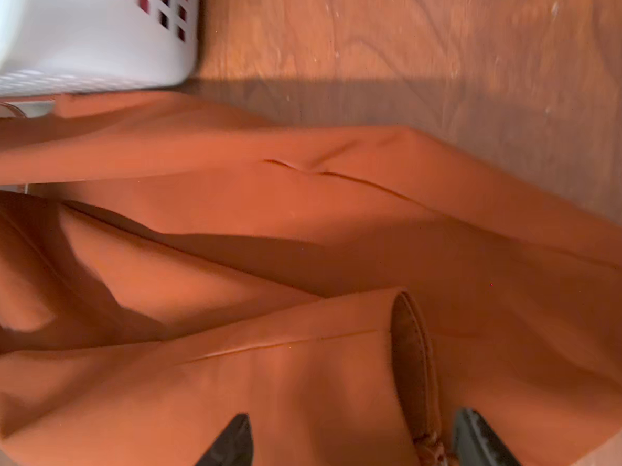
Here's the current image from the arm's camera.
By how much should the gripper move forward to bring its tips level with the skirt at pixel column 308, row 229? Reply in plain English.
=> 0.098 meters.
By how much should the gripper move forward to bring its tips level with the basket at pixel column 51, row 33? Reply in plain English.
=> 0.082 meters.
Looking at this wrist-camera photo, should the end effector go up or down to be pointed right at the skirt at pixel column 308, row 229? Reply in plain English.
=> Up, in the camera frame.
Relative to my gripper, is the skirt at pixel column 308, row 229 on the left or the right? Reply in plain English.
=> Pretty sure it's left.
What side-to-side motion aligns the claw with the basket at pixel column 51, row 33? Reply in plain English.
=> Around 0.115 meters to the left.
Looking at the wrist camera feed, what's the up/down separation between the basket at pixel column 51, row 33 and the gripper's pointing line? Reply in plain English.
=> 0.092 meters up in the wrist view.
